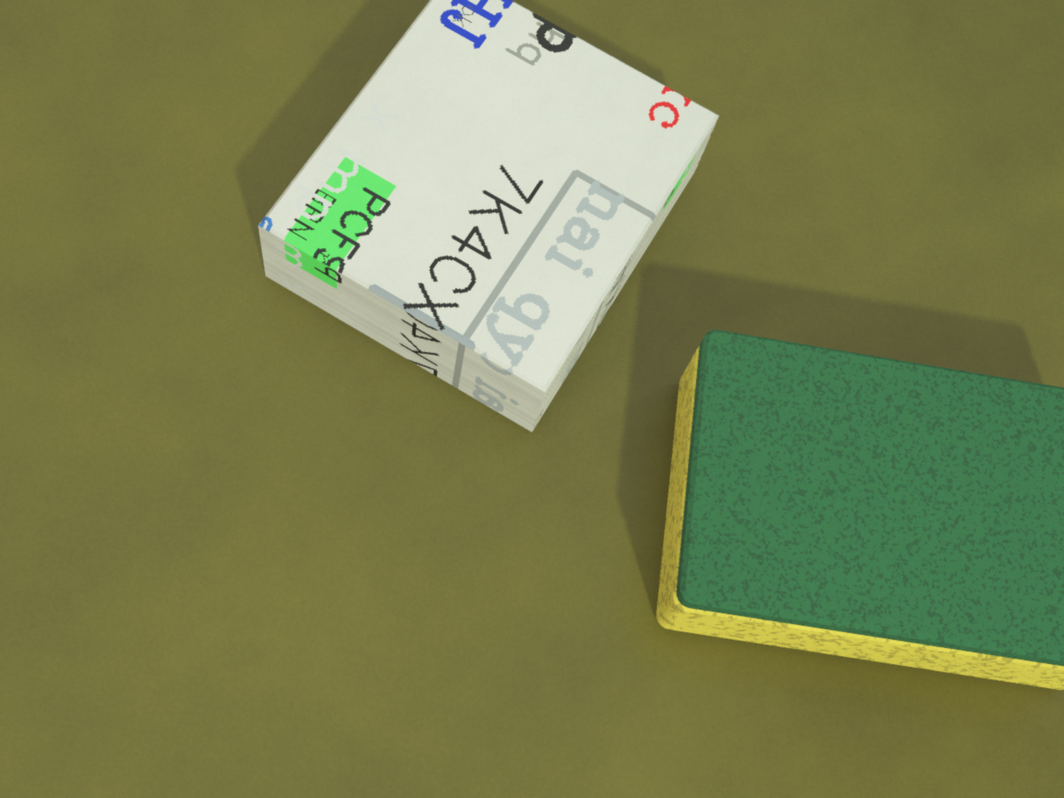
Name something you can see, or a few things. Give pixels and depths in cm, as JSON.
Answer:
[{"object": "box", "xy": [486, 199], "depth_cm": 32.1}]

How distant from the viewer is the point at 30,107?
34.7 centimetres

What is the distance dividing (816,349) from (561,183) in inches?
2.71

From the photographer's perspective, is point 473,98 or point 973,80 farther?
point 973,80

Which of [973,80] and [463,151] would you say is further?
[973,80]

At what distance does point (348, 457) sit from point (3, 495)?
0.249 feet

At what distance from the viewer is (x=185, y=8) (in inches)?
14.25

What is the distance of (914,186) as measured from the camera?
1.204 feet

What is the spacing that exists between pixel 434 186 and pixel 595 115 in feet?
0.14

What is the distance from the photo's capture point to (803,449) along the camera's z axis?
0.31m

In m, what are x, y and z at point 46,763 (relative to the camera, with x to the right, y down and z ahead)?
(-0.101, 0.076, 0.293)

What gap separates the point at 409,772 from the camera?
0.30 m

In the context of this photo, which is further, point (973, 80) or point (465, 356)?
point (973, 80)

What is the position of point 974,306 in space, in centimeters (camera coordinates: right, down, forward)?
(11.1, -2.3, 35.6)

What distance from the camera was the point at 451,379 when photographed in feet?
1.08

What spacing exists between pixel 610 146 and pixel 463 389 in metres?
0.07

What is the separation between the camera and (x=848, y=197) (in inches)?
14.32

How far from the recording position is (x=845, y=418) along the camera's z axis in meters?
0.31
